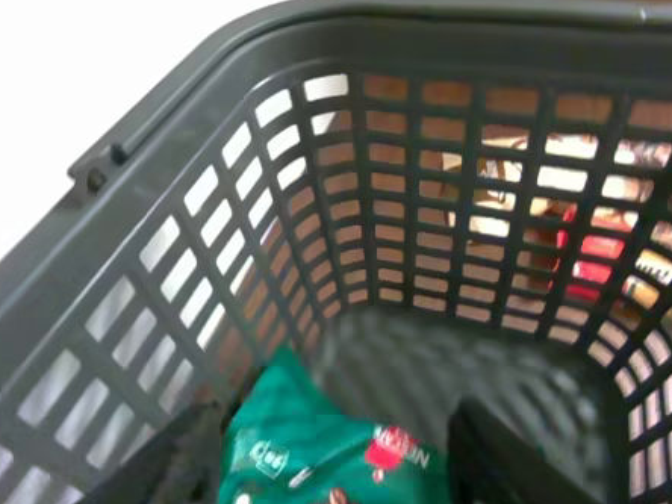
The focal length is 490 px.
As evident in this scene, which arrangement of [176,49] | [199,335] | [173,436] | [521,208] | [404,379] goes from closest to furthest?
[173,436] < [199,335] < [521,208] < [176,49] < [404,379]

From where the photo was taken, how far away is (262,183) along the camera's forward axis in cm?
29.2

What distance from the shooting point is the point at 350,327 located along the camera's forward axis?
1.376ft

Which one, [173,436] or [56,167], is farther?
[56,167]

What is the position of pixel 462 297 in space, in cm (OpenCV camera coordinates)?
(9.8, 3.5, 38.1)

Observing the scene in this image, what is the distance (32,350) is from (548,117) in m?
0.255

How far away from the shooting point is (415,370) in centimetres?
38.9

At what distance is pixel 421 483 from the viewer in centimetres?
24.6

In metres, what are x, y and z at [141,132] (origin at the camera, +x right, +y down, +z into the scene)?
(-0.080, -0.049, 0.202)

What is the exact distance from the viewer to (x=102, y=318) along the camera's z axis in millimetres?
197

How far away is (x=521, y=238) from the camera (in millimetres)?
314

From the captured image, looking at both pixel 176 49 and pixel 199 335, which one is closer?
pixel 199 335

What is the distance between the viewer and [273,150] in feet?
0.957

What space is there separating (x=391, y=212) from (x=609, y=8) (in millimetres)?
176

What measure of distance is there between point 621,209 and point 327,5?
199mm

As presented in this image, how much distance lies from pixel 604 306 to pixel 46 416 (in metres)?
0.322

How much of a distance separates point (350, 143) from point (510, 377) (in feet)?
0.712

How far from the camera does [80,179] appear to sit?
0.613 feet

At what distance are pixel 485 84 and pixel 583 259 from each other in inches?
5.24

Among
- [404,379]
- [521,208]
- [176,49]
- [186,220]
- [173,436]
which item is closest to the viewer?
[173,436]

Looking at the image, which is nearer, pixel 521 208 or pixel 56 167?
pixel 56 167

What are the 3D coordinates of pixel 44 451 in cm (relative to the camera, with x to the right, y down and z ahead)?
(-10.7, 7.4, 18.1)

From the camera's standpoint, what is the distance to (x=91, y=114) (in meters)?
0.290
